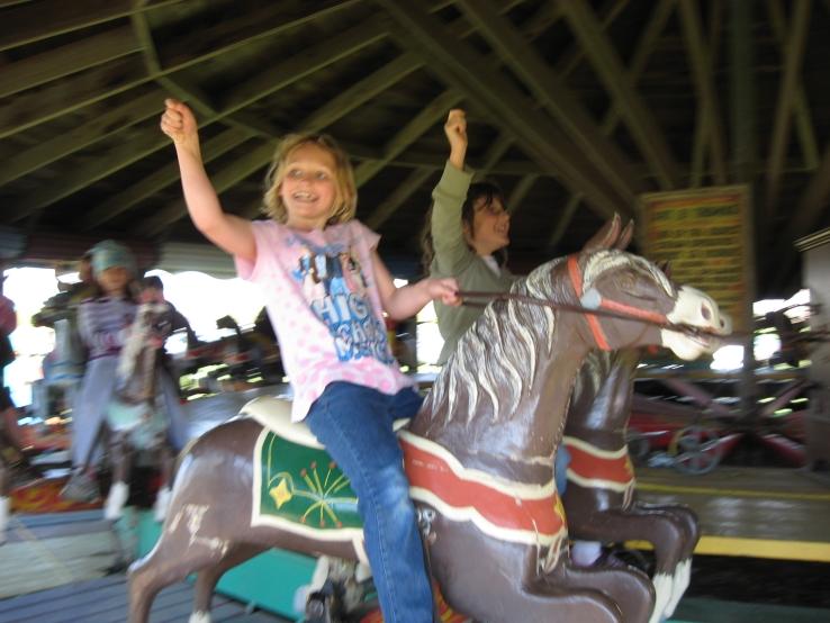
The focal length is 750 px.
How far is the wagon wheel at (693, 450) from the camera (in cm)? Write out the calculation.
Endpoints: (668, 451), (723, 451)
Physical span ≈ 30.2 cm
Apparent span = 723 - 668 = 55 px
Depth = focal length * physical span / apparent span = 750 * 30.2 / 55 = 411.8 cm
